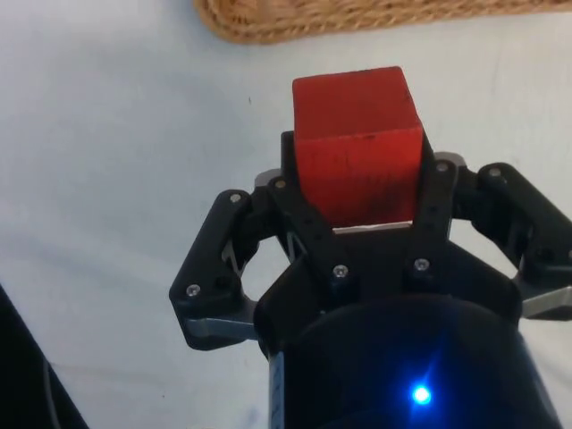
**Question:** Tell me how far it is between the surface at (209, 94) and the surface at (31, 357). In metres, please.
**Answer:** 0.538 metres

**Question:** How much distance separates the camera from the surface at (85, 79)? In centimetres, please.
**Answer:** 44.7 centimetres

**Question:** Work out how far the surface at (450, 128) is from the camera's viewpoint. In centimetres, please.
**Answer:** 49.2 centimetres

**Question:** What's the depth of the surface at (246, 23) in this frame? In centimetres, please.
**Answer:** 36.1 centimetres

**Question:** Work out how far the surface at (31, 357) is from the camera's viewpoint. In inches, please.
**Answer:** 31.0 inches

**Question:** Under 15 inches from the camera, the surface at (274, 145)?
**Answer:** No

